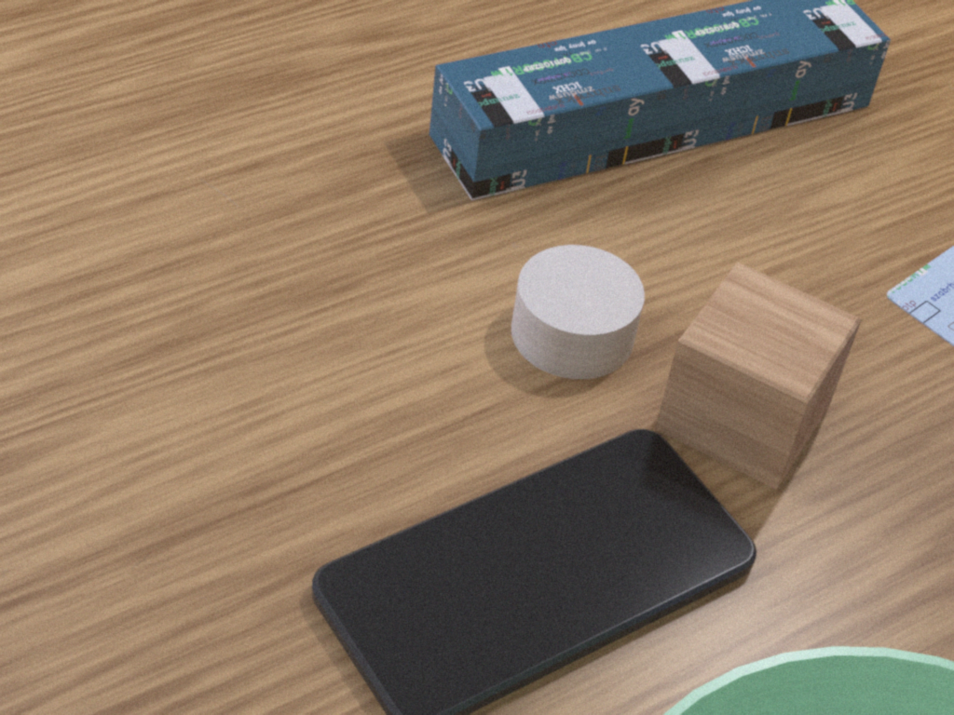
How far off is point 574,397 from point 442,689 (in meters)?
0.144

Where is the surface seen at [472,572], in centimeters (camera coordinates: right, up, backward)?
(-0.1, -7.2, -55.6)

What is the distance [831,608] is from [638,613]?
0.071m

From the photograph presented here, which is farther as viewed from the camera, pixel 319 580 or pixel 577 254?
pixel 577 254

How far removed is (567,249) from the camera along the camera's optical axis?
25.36 inches

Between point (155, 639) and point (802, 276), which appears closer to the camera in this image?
point (155, 639)

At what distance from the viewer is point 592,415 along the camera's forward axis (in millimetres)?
619

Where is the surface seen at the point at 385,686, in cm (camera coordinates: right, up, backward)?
(-2.9, -10.4, -52.3)

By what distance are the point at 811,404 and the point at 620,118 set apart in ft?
0.576

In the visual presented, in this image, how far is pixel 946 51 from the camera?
2.626 ft

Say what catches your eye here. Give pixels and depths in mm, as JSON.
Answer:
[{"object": "phone", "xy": [530, 576], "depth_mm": 557}, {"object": "box", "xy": [650, 89], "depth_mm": 694}]

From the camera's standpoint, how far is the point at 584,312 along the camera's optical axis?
0.621 metres

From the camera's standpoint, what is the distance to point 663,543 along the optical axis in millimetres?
571

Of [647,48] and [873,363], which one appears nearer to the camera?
[873,363]

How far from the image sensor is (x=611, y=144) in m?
0.707

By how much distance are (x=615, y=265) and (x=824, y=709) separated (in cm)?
20.9

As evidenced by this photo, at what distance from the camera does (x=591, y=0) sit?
802mm

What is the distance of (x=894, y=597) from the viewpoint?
1.886 feet
